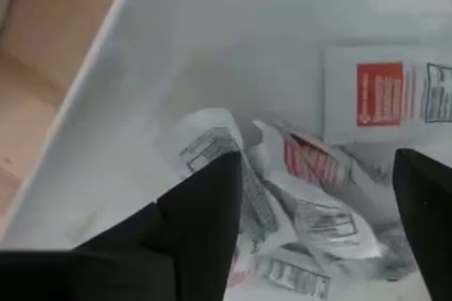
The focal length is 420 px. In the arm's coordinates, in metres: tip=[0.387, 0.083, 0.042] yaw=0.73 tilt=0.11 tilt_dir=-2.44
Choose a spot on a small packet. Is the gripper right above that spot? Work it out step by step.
Small packet: pixel (398, 88)
Spot straight below the gripper: (320, 112)
Error right in the picture ~ 0.025 m
Error up in the picture ~ 0.010 m
Picture right, in the arm's axes = (cos(yaw), sin(yaw)) = (cos(0.73), sin(0.73)) = (0.745, 0.667)
Picture up, in the arm's axes = (-sin(yaw), cos(yaw)) = (-0.667, 0.745)
Move = error right * picture right + error up * picture up = 0.025 * (0.745, 0.667) + 0.010 * (-0.667, 0.745) = (0.012, 0.024) m
Target = tip + move = (0.387, 0.083) + (0.012, 0.024) = (0.399, 0.107) m
Distance to move = sqrt(0.012**2 + 0.024**2) = 0.027 m
Lined up (within 0.02 m)? 0.027 >= 0.02, so no
